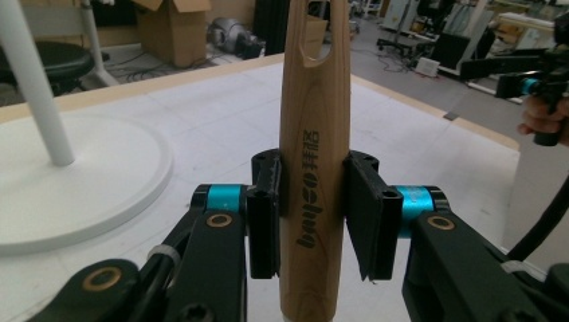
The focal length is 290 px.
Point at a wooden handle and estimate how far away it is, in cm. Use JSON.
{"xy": [314, 108], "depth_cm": 7.9}
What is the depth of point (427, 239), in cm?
6.4
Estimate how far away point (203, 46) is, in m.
2.29
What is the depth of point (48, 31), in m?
1.57
